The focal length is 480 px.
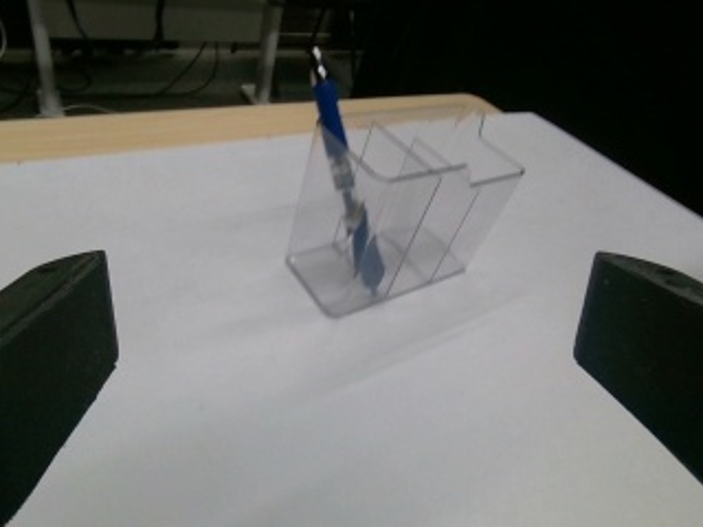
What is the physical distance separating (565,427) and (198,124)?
1.299 ft

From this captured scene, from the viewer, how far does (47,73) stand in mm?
1350

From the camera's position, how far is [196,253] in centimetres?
30.1

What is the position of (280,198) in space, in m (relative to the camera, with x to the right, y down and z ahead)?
(-0.056, -0.050, 0.366)

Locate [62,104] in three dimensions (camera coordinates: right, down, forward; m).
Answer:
(-0.963, -0.532, 1.509)

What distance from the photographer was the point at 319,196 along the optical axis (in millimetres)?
268

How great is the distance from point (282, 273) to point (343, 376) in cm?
8.3

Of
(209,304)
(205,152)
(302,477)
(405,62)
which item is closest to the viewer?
(302,477)

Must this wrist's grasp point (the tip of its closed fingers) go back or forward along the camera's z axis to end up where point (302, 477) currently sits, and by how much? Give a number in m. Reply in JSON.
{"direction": "forward", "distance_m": 0.101}

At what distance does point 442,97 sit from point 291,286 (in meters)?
0.472

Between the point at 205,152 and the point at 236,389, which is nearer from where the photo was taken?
the point at 236,389

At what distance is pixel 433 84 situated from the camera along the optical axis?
4.818 ft

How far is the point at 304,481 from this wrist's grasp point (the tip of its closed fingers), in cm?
13.8

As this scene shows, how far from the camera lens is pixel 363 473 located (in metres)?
0.225

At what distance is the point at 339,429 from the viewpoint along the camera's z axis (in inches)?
9.36

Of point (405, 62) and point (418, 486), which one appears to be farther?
point (405, 62)

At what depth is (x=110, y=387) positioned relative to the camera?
0.220 meters

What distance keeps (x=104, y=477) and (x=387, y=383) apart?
0.481 feet

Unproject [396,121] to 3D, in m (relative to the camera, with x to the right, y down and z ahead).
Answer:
(0.027, -0.088, 0.299)

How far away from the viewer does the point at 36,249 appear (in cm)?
26.7

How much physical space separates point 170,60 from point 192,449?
2098 millimetres

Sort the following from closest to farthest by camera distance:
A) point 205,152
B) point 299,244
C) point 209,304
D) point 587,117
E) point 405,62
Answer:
point 209,304, point 299,244, point 205,152, point 587,117, point 405,62

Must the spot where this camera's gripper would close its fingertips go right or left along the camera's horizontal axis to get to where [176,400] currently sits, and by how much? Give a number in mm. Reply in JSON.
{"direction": "left", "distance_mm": 85}

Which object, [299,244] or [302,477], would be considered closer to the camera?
[302,477]

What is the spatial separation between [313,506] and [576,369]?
197 millimetres

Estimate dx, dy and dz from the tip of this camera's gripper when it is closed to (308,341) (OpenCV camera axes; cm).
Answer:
(-2.6, 3.7, 15.9)

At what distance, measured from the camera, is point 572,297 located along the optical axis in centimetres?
37.1
